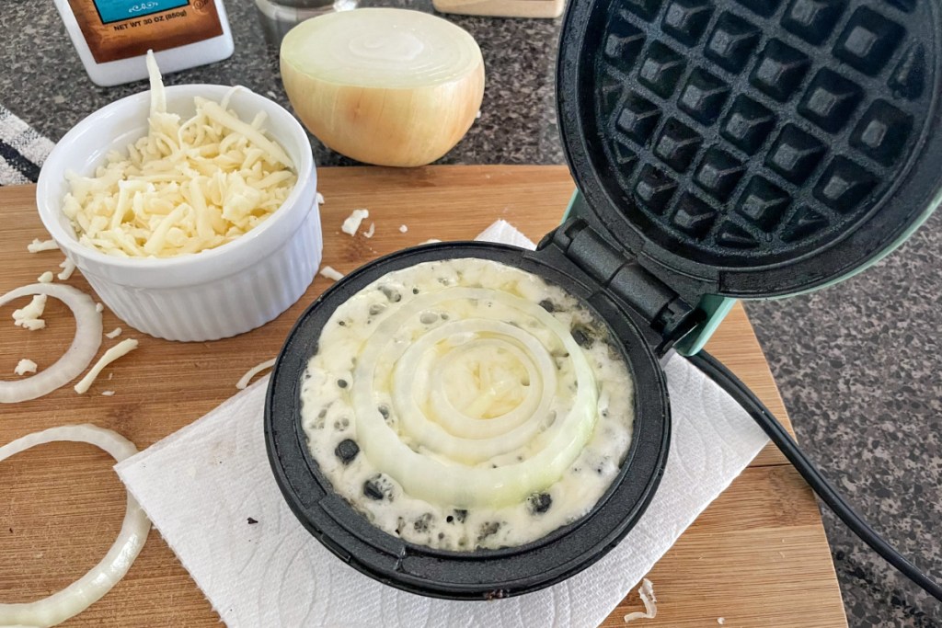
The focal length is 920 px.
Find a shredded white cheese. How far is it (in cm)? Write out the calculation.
Pixel: (181, 183)
Endpoints: (72, 221), (282, 149)
Size in the image = sqrt((282 - 72)^2 + (221 - 149)^2) = 222 px
True size ≈ 7.7 cm
Distance = focal length * true size / size in the image = 920 * 7.7 / 222 = 31.9 cm
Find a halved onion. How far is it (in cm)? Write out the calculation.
Pixel: (384, 84)
Endpoints: (281, 65), (480, 101)
Size in the image = sqrt((480 - 281)^2 + (101 - 65)^2) = 202 px
True size ≈ 7.9 cm
Distance = focal length * true size / size in the image = 920 * 7.9 / 202 = 36.0 cm
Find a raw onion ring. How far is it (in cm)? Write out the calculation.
Pixel: (453, 445)
Endpoints: (350, 391), (591, 430)
Size in the image = sqrt((591 - 350)^2 + (430 - 391)^2) = 244 px
True size ≈ 6.8 cm
Distance = focal length * true size / size in the image = 920 * 6.8 / 244 = 25.6 cm
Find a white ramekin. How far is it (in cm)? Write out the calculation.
Pixel: (205, 274)
Endpoints: (47, 158), (304, 288)
Size in the image = sqrt((304 - 47)^2 + (288 - 158)^2) = 288 px
True size ≈ 9.8 cm
Distance = focal length * true size / size in the image = 920 * 9.8 / 288 = 31.3 cm
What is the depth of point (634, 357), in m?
0.273
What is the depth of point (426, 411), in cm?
25.9
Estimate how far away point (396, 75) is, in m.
0.349
